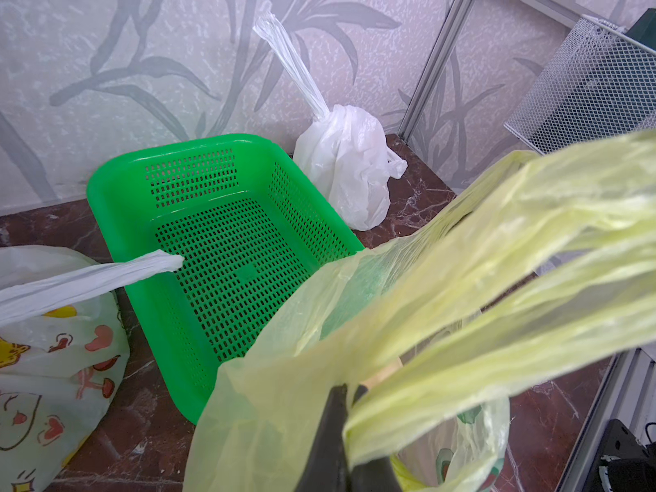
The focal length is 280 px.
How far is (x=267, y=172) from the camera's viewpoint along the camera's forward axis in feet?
1.67

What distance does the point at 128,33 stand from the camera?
0.38 metres

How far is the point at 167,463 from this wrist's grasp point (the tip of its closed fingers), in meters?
0.32

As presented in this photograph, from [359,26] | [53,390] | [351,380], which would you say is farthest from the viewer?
[359,26]

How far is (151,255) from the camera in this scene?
0.845 ft

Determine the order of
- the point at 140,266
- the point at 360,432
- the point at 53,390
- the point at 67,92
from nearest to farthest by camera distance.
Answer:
the point at 360,432
the point at 140,266
the point at 53,390
the point at 67,92

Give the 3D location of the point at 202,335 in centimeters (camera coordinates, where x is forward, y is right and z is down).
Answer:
(37.8, -16.3, 11.0)

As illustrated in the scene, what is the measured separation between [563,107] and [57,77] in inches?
30.19

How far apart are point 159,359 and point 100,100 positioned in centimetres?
36.3

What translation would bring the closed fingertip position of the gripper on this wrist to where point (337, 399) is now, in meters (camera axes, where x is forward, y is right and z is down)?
(-0.011, -0.005, -0.006)

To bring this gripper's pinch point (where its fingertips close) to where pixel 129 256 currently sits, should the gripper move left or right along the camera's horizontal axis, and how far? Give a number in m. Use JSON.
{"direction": "left", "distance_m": 0.227}

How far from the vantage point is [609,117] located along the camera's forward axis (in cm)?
42.2

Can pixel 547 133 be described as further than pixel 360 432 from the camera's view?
Yes

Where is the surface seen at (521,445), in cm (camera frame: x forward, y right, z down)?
(38.4, 28.4, 27.4)

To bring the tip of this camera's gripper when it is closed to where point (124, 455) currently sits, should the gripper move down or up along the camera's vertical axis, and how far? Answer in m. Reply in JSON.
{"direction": "down", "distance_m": 0.152}

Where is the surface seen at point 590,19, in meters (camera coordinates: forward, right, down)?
(0.407, 0.421, -0.340)

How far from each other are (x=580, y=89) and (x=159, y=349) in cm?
70.2

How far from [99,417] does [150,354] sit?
0.07m

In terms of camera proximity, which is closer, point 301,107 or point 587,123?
point 587,123

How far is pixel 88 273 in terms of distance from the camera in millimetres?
244

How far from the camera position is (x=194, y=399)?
261 millimetres

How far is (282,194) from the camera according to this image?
499mm

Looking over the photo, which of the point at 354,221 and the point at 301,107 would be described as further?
the point at 301,107

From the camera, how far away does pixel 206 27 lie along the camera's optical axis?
419mm

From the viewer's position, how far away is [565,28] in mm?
493

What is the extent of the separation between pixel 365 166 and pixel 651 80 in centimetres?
44.9

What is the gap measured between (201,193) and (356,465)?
503mm
